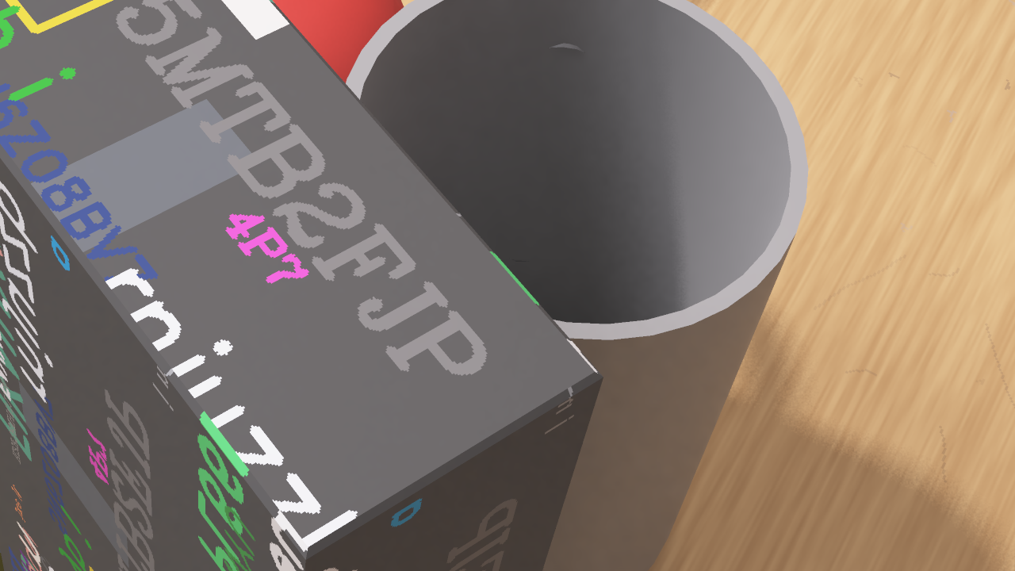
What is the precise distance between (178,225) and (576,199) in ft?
0.614

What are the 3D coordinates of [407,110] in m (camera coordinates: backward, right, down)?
(-0.369, -0.019, -0.033)

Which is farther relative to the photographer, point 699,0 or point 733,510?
point 699,0

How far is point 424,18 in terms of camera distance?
0.349m

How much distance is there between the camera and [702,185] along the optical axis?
1.248 ft

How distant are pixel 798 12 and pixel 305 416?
32.4cm

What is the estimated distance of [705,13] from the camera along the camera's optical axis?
1.167 feet

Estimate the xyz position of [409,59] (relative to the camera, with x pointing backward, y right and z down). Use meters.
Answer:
(-0.356, -0.018, -0.041)

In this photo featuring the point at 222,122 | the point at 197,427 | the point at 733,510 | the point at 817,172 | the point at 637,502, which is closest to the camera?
the point at 197,427

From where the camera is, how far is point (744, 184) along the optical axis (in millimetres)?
365

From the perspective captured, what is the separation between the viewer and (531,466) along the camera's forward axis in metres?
0.232

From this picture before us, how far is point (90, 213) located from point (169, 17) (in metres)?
0.032

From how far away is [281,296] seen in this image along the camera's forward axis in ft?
0.739

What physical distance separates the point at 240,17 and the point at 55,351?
0.049 metres

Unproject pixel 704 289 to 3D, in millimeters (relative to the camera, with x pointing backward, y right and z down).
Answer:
(-393, 39, 1)

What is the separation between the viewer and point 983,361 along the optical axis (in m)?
0.458

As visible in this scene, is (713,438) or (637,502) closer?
(637,502)

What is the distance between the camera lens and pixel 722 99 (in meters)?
0.362

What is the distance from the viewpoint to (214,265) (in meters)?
0.227

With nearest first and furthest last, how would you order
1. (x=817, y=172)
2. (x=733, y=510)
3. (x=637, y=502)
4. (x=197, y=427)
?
(x=197, y=427) < (x=637, y=502) < (x=733, y=510) < (x=817, y=172)

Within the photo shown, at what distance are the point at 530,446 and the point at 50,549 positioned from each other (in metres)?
0.121

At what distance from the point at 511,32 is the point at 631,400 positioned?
0.078m
